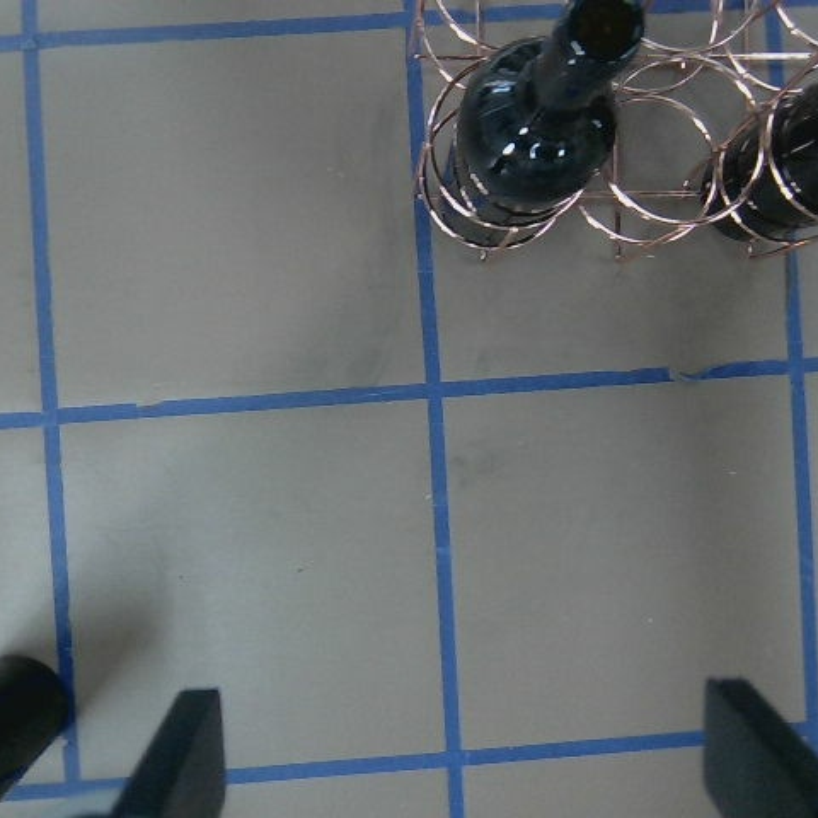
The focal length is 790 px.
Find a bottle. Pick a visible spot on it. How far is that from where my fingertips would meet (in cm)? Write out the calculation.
Where the fingertips would meet: pixel (458, 699), depth: about 16.0 cm
Bottle: pixel (534, 137), depth: about 32.7 cm
Ahead = object depth - fingertip depth = 32.7 - 16.0 = 16.7 cm
Right of the fingertips: about 4.3 cm
Down from the fingertips: about -17.1 cm
Total distance = sqrt(ahead^2 + right^2 + down^2) = sqrt(16.7^2 + 4.3^2 + (-17.1)^2) = 24.3 cm
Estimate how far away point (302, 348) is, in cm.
50.3
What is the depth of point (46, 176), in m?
0.497
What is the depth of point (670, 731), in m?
0.514
